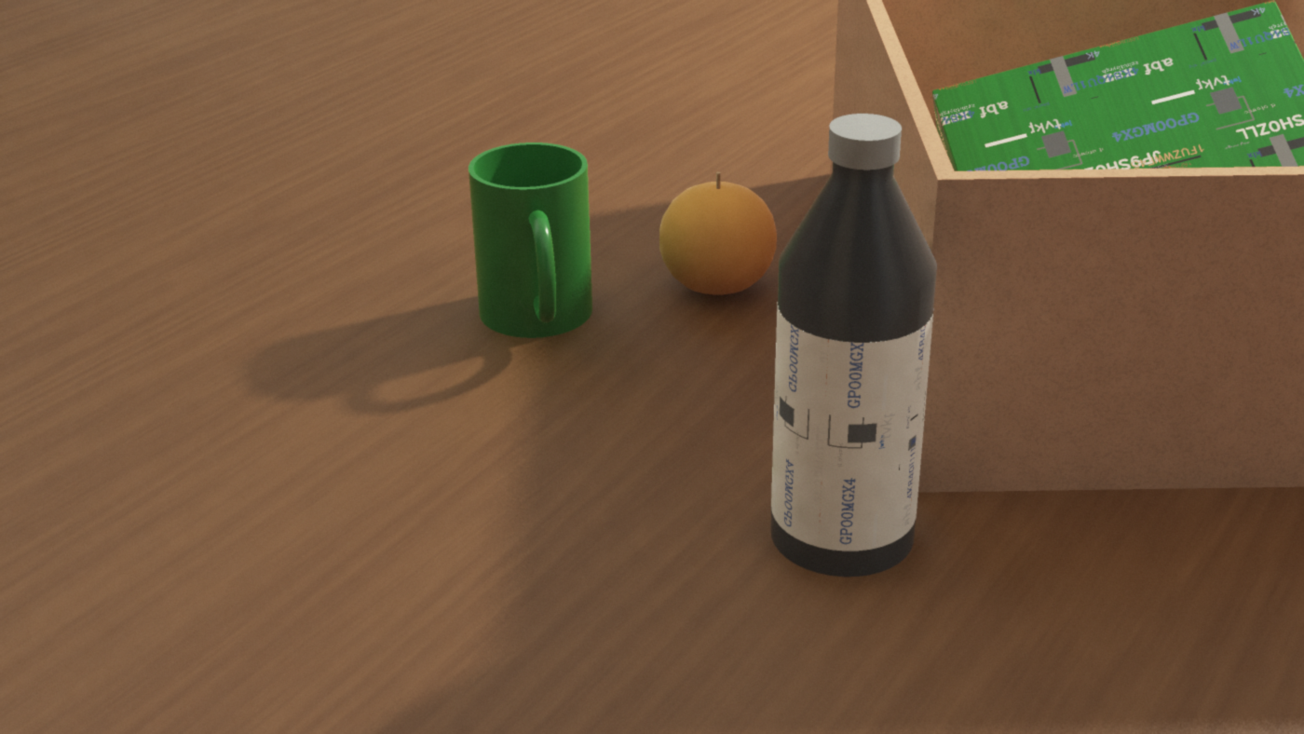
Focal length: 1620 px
Q1. Check whether the distance from the camera to the mug at (532, 238) is below 200 centimetres. Yes or no?
A1. yes

Q2. How far does the camera sit from the bottle at (852, 363)? Use cm.
A2. 69.5 centimetres

Q3. At what distance from the camera does the spot at pixel (50, 649) appear? Use cm.
A3. 71.4 centimetres

